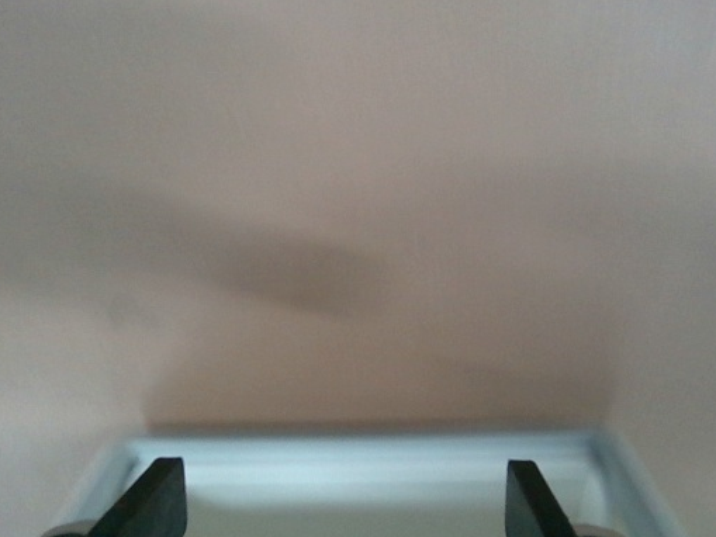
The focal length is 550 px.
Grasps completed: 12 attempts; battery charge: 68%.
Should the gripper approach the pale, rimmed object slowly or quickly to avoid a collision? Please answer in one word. Slowly
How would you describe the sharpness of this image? Soft and somewhat blurry
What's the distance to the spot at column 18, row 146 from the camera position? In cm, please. 25.1
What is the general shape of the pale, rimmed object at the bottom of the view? Rectangular with rounded corners
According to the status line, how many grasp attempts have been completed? 12 attempts
